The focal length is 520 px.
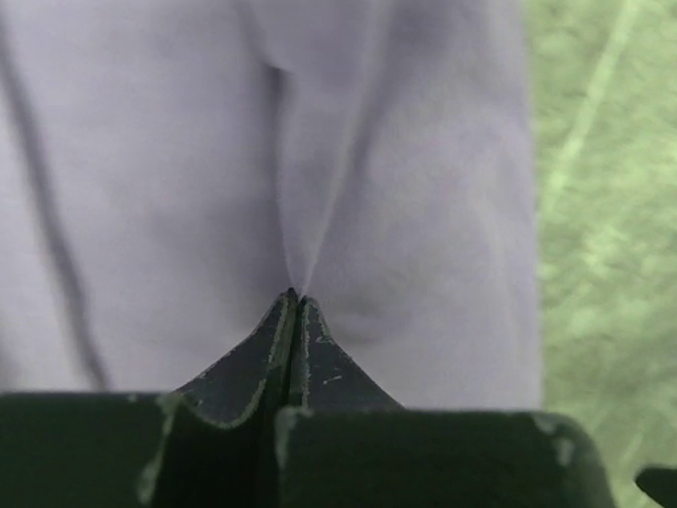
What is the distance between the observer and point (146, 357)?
0.162m

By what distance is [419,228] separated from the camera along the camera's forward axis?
17.7 centimetres

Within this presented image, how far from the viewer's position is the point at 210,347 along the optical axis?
0.168 metres

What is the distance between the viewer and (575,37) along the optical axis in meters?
0.184

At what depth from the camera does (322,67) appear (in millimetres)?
149

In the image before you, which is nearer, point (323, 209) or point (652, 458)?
point (323, 209)

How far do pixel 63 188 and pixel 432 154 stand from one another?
0.112 m

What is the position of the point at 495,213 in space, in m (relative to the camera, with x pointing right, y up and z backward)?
(0.057, 0.015, -0.191)

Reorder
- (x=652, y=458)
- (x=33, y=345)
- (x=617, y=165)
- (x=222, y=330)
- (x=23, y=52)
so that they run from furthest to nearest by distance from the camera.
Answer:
(x=652, y=458), (x=617, y=165), (x=222, y=330), (x=33, y=345), (x=23, y=52)

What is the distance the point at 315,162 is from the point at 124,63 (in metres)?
0.059

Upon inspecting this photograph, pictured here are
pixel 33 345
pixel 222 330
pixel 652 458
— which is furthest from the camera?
pixel 652 458

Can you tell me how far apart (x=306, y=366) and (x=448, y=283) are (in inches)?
4.29

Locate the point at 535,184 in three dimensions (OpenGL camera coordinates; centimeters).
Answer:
(7.5, 2.7, -20.1)

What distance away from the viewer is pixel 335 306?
175 mm

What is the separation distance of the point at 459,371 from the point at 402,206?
7.7 cm

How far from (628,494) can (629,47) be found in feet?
0.831

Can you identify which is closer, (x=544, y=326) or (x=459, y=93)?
(x=459, y=93)

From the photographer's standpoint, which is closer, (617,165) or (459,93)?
(459,93)

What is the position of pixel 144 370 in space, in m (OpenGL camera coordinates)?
(-0.062, -0.037, -0.163)

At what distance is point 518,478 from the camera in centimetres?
3.1

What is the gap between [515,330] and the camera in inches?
8.58

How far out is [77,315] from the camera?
0.150m

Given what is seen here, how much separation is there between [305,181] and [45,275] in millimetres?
78
